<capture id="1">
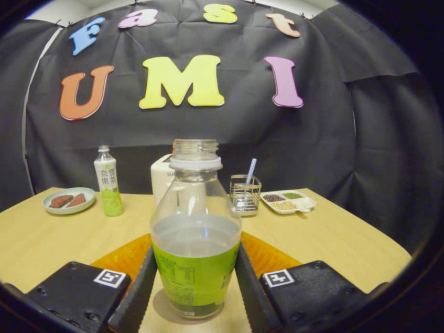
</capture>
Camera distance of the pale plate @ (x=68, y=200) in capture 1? Around 385 mm.
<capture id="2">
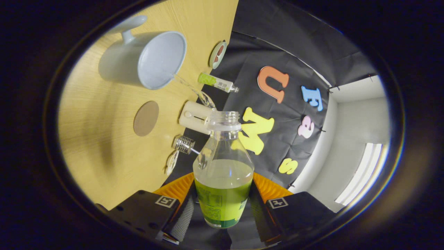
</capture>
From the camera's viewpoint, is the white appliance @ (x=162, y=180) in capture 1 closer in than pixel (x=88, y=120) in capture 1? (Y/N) Y
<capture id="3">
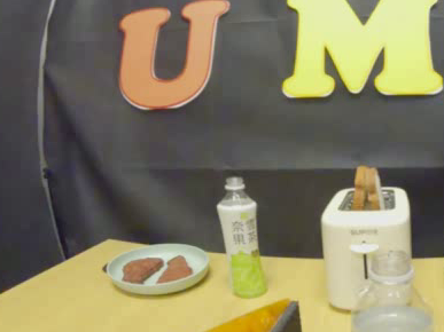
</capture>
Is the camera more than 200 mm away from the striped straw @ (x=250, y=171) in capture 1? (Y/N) Y
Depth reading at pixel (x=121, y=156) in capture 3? About 958 mm from the camera.
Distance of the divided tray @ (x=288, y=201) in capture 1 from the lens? Around 502 mm.
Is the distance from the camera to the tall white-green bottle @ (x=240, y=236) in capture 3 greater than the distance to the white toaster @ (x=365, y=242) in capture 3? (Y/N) Y
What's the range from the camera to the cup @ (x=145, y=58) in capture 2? About 100 mm from the camera.
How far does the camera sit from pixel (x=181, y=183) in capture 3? 894 mm from the camera.
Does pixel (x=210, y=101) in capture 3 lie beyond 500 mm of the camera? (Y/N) Y
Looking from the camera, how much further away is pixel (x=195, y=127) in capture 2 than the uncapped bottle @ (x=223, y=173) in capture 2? by 405 mm
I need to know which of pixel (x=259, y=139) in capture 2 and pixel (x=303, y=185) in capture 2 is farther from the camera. Looks like pixel (x=303, y=185) in capture 2.
